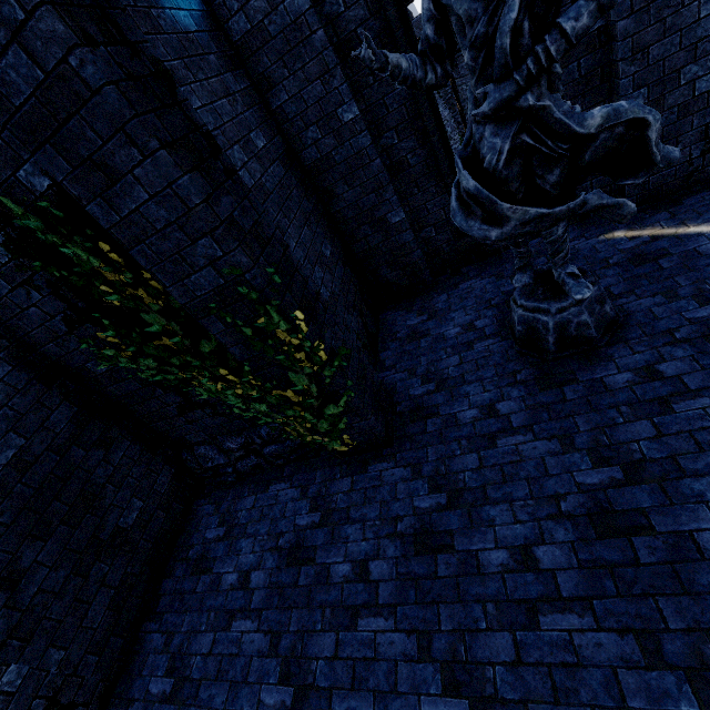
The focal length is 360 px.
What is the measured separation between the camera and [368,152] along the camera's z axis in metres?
4.82

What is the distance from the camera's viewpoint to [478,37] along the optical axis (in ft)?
8.03

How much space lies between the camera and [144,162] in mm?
2287

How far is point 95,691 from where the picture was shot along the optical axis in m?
3.72

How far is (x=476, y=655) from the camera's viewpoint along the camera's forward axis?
262 cm

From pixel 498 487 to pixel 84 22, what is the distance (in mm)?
4477

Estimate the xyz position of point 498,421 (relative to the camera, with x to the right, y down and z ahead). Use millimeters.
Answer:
(1550, 712, 3830)

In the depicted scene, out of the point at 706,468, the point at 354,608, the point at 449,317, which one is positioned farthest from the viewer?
the point at 449,317

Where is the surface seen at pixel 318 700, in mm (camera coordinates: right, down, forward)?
(-294, 2820, 2896)

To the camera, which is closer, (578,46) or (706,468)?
(706,468)

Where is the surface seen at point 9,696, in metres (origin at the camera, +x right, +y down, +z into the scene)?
(-3.10, 3.06, 3.19)

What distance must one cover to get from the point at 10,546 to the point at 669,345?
6763 mm

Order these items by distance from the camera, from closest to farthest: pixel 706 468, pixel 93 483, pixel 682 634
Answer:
pixel 682 634, pixel 706 468, pixel 93 483

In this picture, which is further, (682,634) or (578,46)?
(578,46)

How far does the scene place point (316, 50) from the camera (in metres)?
4.14

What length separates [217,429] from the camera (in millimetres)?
4855

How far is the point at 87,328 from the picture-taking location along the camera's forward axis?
12.3 ft

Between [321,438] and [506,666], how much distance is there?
251cm

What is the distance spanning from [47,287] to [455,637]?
15.6 feet

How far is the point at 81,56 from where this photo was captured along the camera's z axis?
1.94 meters

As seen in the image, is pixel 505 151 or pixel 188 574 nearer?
pixel 505 151

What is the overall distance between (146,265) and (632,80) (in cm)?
558

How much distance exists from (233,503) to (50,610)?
201 centimetres
